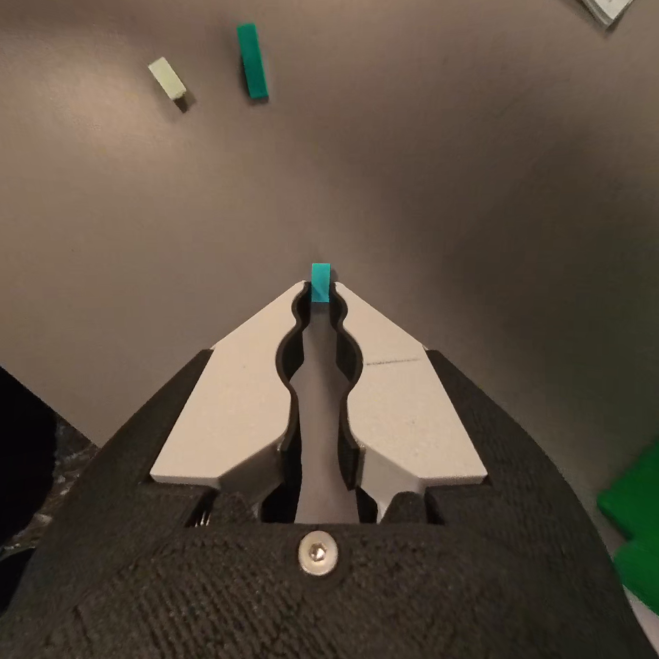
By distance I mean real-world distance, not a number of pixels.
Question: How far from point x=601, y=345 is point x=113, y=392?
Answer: approximately 226 mm

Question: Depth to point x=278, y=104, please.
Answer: approximately 146 mm

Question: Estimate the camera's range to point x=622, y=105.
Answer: approximately 150 mm

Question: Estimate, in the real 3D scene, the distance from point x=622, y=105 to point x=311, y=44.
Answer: approximately 139 mm

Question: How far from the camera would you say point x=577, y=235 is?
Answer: approximately 155 mm

